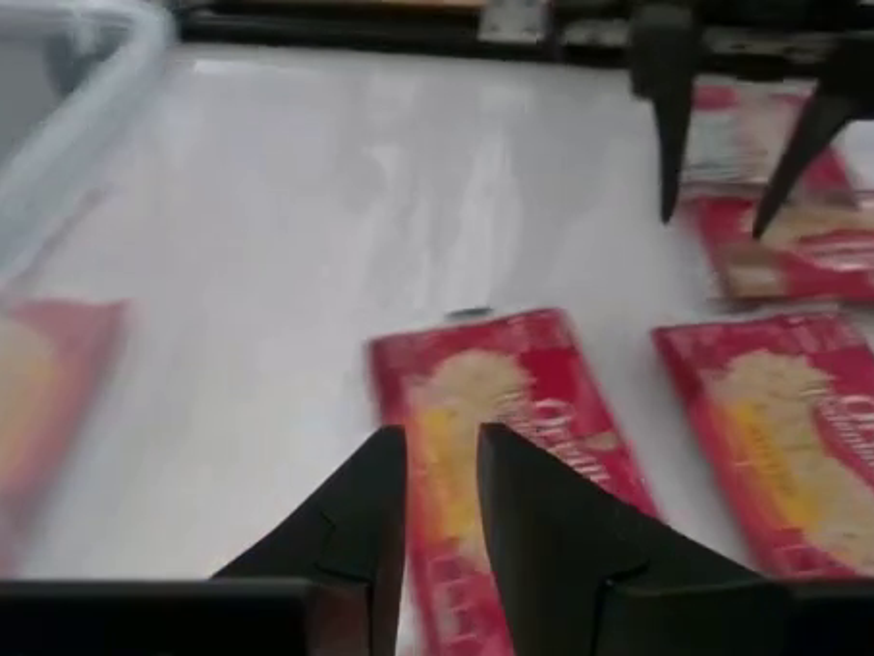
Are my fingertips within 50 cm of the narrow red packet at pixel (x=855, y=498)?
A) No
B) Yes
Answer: B) Yes
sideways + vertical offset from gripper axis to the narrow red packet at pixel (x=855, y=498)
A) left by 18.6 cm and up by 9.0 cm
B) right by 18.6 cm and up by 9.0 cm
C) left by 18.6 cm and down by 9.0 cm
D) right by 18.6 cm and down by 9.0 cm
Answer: D) right by 18.6 cm and down by 9.0 cm
